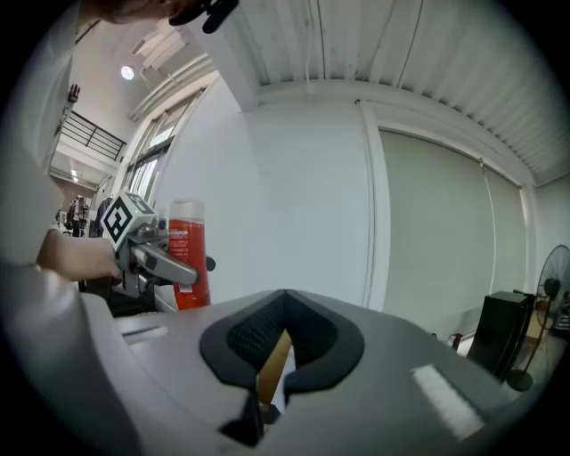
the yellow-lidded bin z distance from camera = not visible
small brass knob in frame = N
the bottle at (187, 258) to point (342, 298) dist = 797 mm
